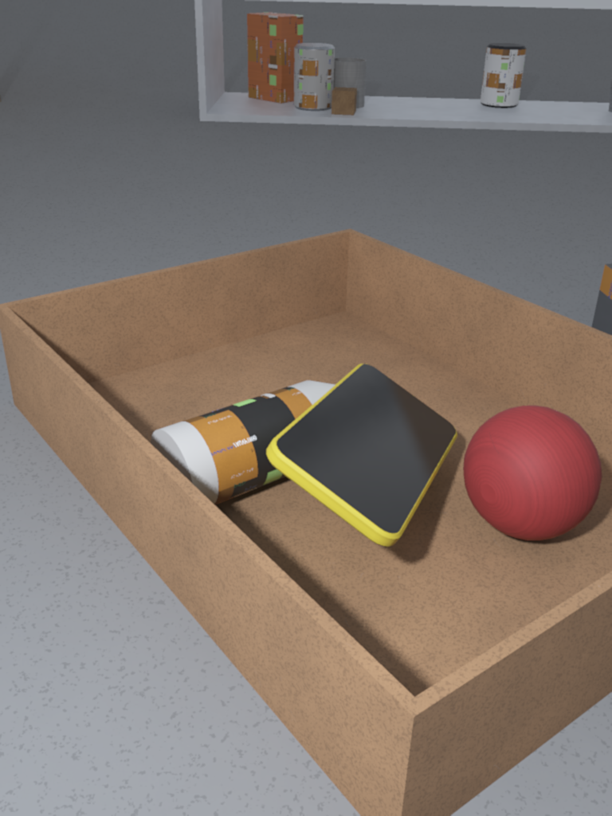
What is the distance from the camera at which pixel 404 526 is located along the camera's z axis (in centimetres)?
38.4

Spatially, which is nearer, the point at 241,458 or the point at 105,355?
the point at 241,458

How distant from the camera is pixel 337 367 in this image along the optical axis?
0.620m

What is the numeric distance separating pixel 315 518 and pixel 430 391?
174mm

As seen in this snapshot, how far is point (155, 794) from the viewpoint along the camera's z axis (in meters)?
0.311

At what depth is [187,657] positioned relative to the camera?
371 millimetres

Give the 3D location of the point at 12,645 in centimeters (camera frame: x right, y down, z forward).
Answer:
(-13.6, 11.0, 37.5)

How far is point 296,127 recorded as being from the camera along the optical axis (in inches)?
56.66

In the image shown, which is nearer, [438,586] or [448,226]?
[438,586]

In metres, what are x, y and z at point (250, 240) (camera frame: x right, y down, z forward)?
(-0.061, -0.185, 0.890)

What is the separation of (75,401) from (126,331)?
0.152 metres

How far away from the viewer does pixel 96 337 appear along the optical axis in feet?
1.898

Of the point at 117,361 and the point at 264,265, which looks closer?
the point at 117,361

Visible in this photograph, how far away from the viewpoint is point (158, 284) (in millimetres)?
591

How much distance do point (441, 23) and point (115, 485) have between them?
11.386 ft

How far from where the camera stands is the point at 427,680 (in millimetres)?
358

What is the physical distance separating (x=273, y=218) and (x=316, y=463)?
628 mm

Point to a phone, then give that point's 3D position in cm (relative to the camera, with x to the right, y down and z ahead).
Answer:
(366,452), at (3.1, 2.3, 42.0)
